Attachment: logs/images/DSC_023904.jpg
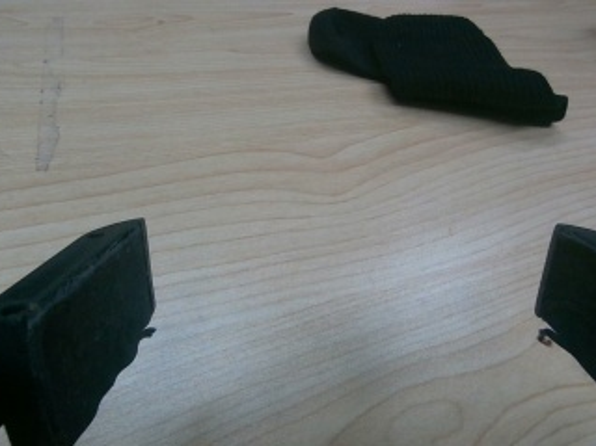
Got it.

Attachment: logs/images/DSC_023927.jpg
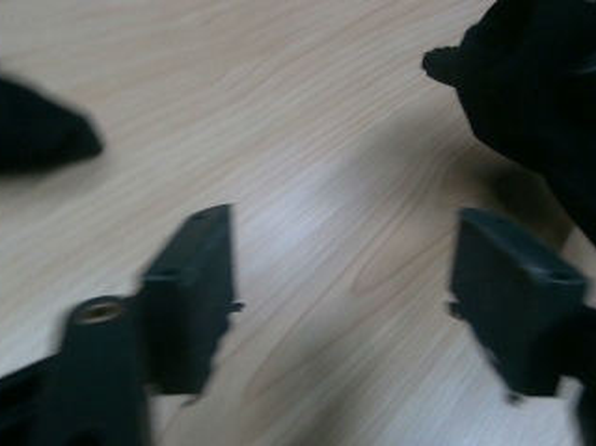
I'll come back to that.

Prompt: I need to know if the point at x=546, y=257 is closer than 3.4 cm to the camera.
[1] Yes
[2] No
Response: 2

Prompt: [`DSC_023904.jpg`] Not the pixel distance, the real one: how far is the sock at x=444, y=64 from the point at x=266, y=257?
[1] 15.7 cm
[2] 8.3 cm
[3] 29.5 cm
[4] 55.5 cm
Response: 1

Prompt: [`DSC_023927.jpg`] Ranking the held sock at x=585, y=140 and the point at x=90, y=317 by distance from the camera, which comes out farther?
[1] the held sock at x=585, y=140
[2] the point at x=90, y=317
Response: 1

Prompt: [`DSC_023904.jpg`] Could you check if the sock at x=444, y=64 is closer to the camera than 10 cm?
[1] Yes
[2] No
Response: 2

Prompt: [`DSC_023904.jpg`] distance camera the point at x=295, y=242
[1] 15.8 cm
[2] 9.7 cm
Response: 1

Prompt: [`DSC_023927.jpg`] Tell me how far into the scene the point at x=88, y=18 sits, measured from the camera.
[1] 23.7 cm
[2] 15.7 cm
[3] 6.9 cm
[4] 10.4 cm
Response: 1

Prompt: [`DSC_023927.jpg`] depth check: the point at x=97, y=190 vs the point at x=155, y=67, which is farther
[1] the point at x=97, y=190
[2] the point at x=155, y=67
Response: 2

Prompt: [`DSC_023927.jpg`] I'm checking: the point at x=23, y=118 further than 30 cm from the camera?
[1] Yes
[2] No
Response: 2

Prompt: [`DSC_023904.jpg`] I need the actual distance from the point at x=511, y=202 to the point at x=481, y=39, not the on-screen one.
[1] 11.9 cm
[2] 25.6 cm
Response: 1

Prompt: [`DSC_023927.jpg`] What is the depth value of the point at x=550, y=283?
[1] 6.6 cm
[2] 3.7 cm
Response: 1

